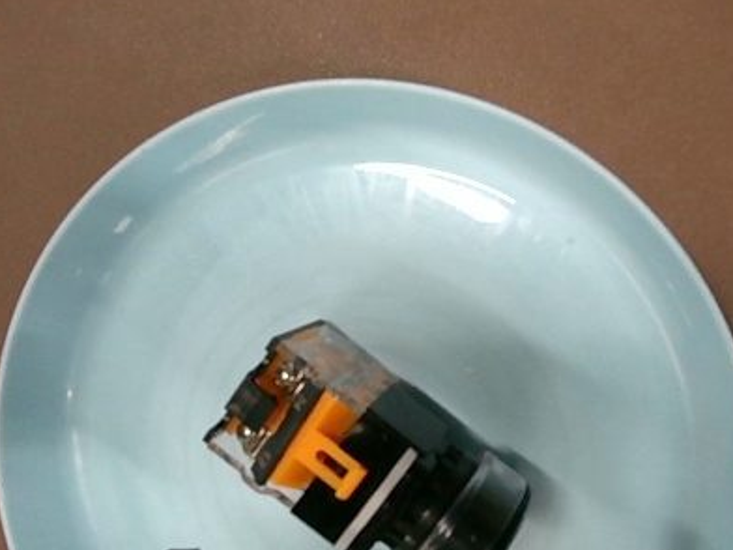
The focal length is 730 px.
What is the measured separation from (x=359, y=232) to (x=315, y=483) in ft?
0.204

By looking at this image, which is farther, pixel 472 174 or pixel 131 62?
pixel 131 62

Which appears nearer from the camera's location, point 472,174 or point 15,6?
point 472,174

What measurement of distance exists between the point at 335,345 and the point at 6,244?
0.101 meters

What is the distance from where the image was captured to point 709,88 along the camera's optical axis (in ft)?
0.527

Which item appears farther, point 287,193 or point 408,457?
point 287,193

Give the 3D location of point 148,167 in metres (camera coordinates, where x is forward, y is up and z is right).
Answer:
(0.179, 0.025, -0.050)

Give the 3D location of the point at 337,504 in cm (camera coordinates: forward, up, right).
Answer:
(15.2, -4.8, -0.6)

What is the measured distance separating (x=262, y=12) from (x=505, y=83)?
0.063 m

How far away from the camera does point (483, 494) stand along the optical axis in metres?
0.151

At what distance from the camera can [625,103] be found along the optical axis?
0.544 ft

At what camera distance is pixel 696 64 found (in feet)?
0.529

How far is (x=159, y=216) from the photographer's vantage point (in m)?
0.188

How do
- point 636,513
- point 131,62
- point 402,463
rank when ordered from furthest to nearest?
point 131,62 > point 636,513 > point 402,463

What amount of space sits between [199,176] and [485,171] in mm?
69

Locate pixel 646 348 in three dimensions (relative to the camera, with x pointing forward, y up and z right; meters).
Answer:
(0.163, -0.017, 0.066)

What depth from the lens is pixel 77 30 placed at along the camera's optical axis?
7.94 inches

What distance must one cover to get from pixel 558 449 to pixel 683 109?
87 mm

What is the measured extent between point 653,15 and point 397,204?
0.074 meters

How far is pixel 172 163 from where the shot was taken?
0.180m

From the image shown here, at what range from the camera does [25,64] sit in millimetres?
206

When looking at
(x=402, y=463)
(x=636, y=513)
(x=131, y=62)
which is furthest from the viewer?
(x=131, y=62)

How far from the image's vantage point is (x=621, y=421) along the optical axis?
0.548 ft
